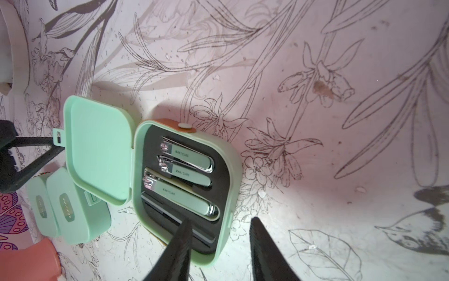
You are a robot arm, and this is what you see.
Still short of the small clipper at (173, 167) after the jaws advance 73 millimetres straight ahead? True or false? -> False.
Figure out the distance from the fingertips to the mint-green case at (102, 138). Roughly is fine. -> 16 centimetres.
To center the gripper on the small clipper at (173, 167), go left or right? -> Left.
